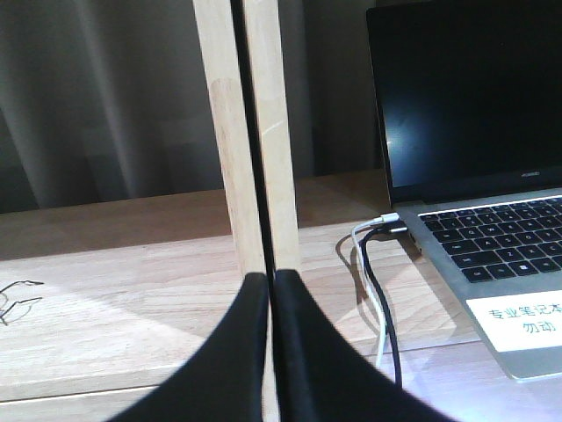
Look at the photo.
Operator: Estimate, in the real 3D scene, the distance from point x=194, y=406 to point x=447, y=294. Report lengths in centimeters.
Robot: Estimated: 33.4 centimeters.
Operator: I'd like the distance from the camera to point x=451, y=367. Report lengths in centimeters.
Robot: Somewhere near 34.0 centimeters.
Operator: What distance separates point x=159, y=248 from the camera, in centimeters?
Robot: Looks like 46.7 centimeters.
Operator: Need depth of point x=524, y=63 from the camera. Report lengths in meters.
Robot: About 0.468 meters from the camera.
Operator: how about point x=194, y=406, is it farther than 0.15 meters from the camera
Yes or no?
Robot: no
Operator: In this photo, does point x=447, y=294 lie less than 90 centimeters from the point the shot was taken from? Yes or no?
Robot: yes
